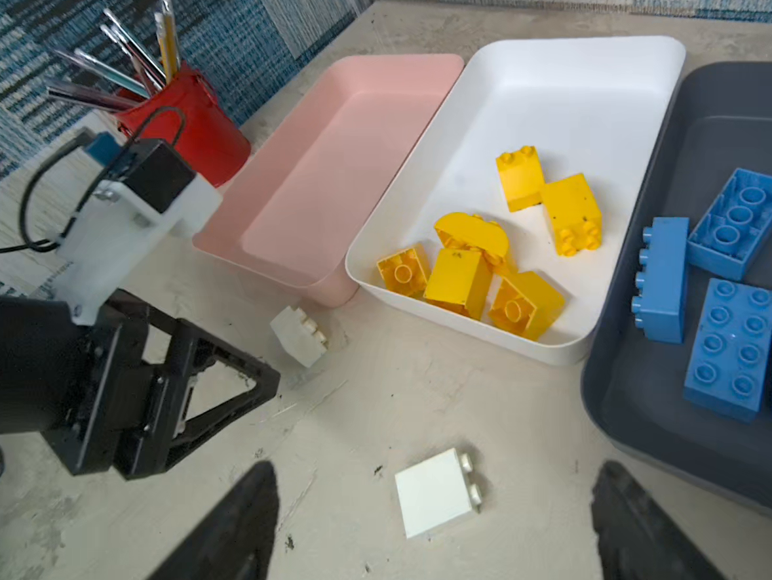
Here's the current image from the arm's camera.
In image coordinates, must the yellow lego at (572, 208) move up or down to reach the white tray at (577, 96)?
up
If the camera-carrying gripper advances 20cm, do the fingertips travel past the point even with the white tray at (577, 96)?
No.
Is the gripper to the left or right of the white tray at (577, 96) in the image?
left
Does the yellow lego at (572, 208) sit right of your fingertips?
Yes.
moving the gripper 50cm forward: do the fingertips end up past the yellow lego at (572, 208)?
Yes.
